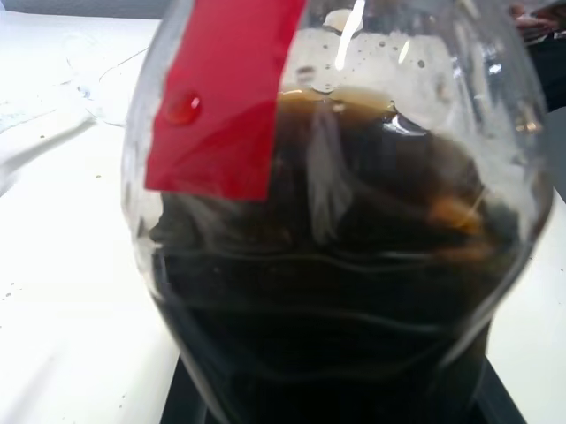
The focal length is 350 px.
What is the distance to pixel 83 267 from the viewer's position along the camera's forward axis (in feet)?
0.549

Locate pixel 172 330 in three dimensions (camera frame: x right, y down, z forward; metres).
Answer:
(-0.029, 0.031, 0.091)

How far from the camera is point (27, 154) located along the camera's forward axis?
0.789 feet

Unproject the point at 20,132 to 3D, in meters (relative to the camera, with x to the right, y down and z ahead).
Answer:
(-0.199, -0.062, 0.262)

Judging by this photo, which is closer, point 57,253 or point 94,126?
point 57,253

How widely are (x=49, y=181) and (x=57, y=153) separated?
0.034 meters

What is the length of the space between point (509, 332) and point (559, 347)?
0.067 ft

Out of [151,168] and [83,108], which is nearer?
[151,168]

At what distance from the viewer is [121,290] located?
158 millimetres

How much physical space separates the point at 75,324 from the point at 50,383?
0.024 meters

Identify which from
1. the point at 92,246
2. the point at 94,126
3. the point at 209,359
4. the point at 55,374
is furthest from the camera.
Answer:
the point at 94,126

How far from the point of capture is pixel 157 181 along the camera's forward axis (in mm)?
140

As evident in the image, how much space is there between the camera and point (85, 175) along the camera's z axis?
0.224 metres

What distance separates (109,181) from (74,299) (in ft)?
0.298

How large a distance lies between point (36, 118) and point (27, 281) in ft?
0.586

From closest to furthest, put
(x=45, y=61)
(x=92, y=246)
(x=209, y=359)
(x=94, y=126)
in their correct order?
(x=209, y=359), (x=92, y=246), (x=94, y=126), (x=45, y=61)

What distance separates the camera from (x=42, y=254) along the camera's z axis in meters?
0.172

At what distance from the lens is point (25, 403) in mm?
120

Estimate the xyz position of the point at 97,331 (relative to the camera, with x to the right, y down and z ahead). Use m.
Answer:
(-0.076, 0.048, 0.141)

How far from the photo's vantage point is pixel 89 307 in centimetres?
15.0

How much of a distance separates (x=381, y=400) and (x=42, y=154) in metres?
0.272

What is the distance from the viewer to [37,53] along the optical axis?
398mm

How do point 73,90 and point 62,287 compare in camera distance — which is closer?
point 62,287
